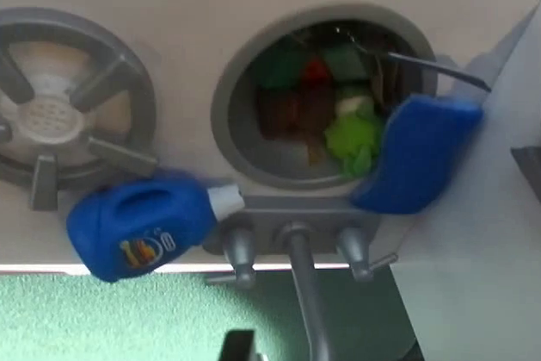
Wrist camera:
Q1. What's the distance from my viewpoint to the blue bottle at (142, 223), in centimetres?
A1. 41.8 cm.

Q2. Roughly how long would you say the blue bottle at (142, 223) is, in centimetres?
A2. 11.9 cm.

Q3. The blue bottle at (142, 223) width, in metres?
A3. 0.059 m.

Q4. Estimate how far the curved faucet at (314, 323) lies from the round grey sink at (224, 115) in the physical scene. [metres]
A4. 0.164 m.

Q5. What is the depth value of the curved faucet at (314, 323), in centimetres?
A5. 46.9 cm.

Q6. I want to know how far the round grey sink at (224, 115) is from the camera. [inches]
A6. 16.1 in.

